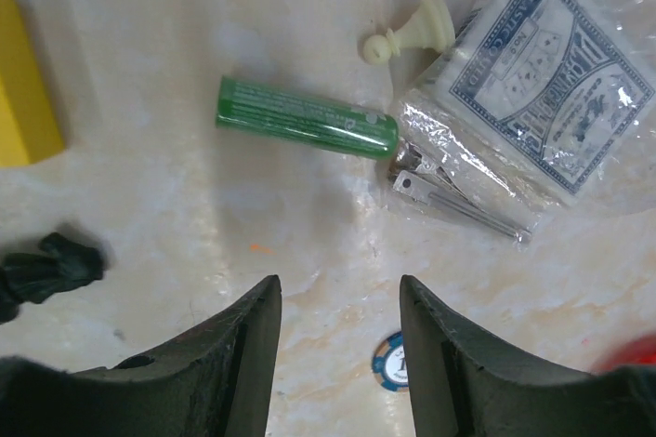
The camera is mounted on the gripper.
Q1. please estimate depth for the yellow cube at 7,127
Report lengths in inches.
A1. 4.7 inches from the camera.

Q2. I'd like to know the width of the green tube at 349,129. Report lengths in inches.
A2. Looks like 0.6 inches.

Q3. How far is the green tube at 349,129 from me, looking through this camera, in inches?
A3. About 6.0 inches from the camera.

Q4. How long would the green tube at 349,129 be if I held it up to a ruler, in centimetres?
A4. About 6.8 centimetres.

